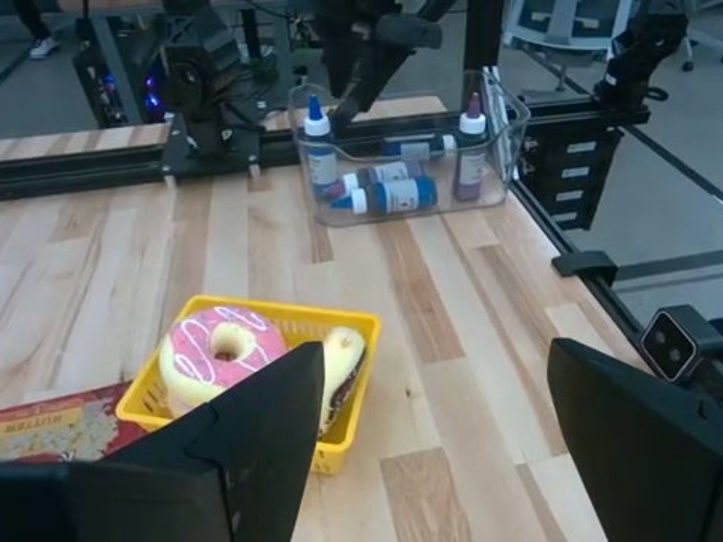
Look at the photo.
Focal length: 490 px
[request] Straight-line distance, gripper fingertips to the yellow basket at (306, 322)?
[reply] about 27.8cm
[request] From the wrist camera view, how far is the donut at (222, 344) from the fingertips?
[reply] about 26.9cm
